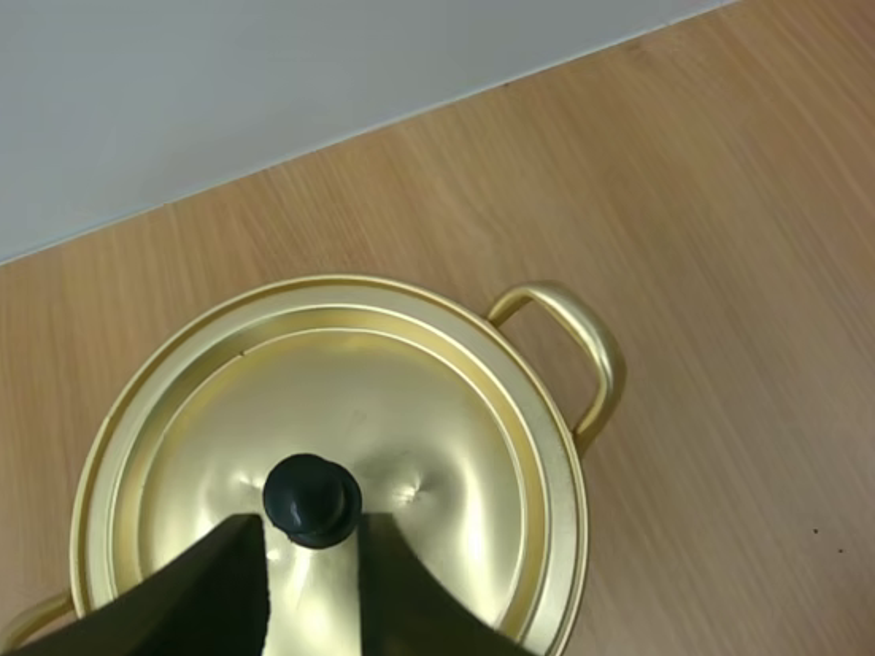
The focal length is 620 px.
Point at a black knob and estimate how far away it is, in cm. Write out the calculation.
Location: (315, 499)
Edge pixels: (295, 544), (328, 461)
Size in pixels = sqrt((328 - 295)^2 + (544 - 461)^2) = 89 px
Real size: about 2.5 cm
Depth = focal length * real size / size in pixels = 620 * 2.5 / 89 = 17.4 cm
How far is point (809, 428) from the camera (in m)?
0.25
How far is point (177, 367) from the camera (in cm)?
22.5
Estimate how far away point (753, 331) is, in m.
0.27
